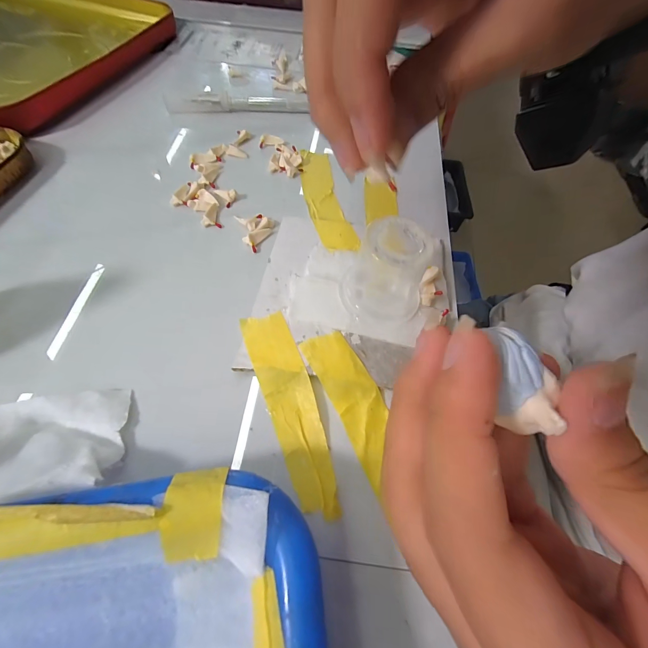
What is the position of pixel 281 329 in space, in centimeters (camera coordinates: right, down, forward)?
(-1.9, 0.3, 14.0)

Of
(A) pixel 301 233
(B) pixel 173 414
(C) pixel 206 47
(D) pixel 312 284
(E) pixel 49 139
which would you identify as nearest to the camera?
(B) pixel 173 414

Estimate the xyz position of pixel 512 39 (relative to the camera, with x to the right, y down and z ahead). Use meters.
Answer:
(0.050, -0.076, 0.084)

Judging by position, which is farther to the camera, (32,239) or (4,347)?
(32,239)

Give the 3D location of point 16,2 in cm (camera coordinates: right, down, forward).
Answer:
(-29.8, -31.2, 30.4)

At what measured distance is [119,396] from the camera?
0.406 ft

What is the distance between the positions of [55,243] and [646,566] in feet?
0.816

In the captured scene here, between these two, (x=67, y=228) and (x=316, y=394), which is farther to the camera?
(x=67, y=228)

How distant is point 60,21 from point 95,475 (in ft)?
1.453

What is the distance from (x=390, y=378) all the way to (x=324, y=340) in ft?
0.107

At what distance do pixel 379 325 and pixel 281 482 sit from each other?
7.5 cm

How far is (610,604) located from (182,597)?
0.394 ft

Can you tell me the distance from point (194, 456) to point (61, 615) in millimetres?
52

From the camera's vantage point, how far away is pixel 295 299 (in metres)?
0.147

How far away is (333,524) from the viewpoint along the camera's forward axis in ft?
0.357

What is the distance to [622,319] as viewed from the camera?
216mm

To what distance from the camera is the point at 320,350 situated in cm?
13.6

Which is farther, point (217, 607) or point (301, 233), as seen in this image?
point (301, 233)

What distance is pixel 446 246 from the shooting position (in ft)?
0.567

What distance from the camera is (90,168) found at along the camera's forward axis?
0.197m

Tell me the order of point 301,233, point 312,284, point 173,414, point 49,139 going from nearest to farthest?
1. point 173,414
2. point 312,284
3. point 301,233
4. point 49,139

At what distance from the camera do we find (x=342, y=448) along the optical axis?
12.1 cm

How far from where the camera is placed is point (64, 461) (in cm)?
10.2
